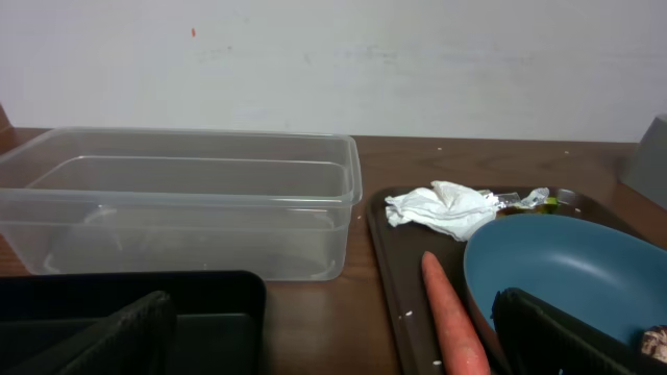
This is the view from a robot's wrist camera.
Relative to the jaws, the side-to-side position of the carrot is 87 mm right.
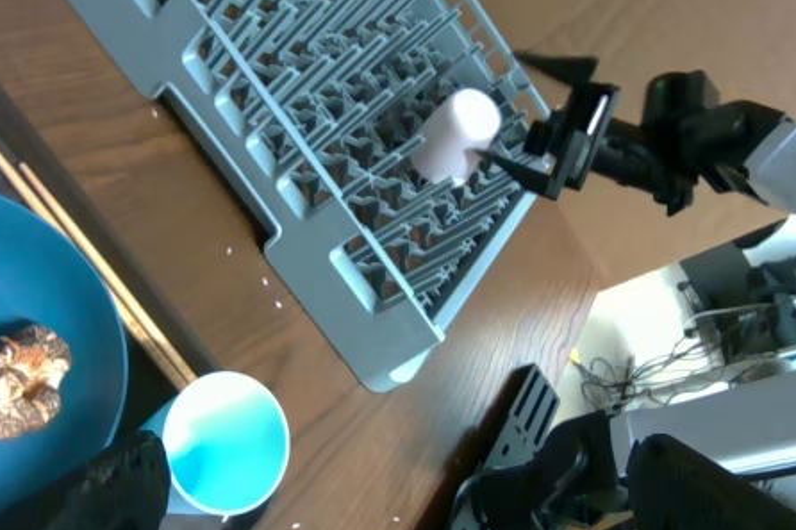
Relative to the jaws, the side-to-side position of the cup @ (218, 425) is 117 mm left.
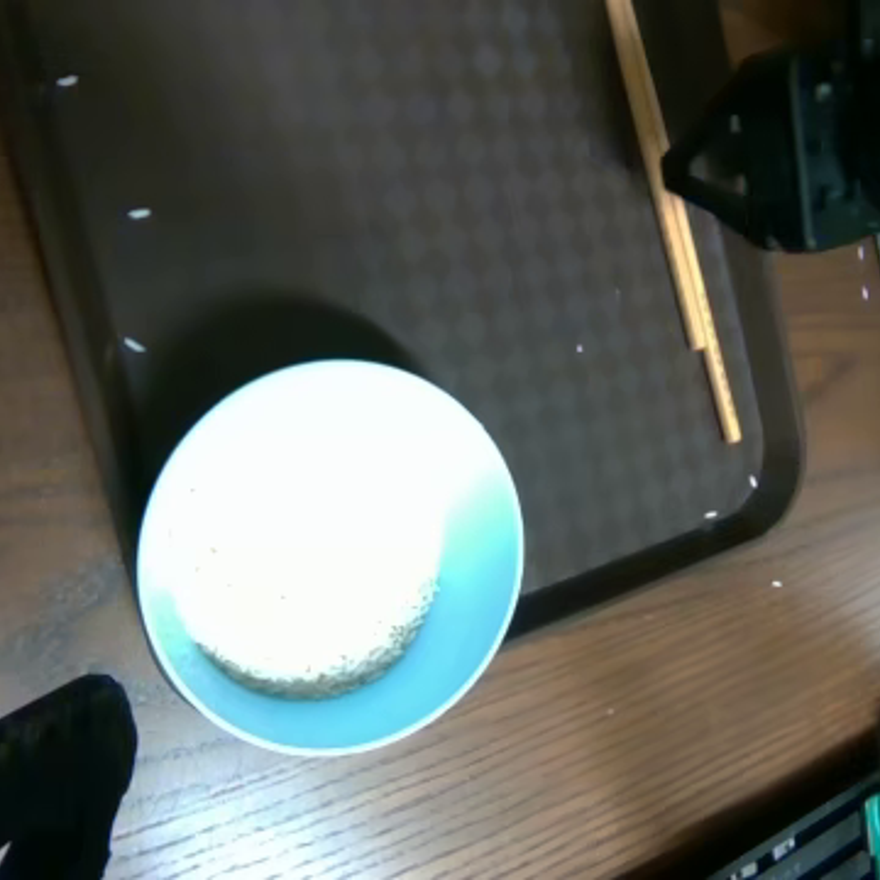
Relative to the jaws, the side-to-side position of the bowl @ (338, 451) is 60 mm left.
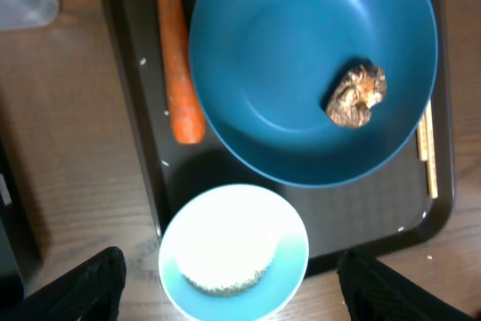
Relative to the jaws, the side-to-side position of the carrot is 38 mm left.
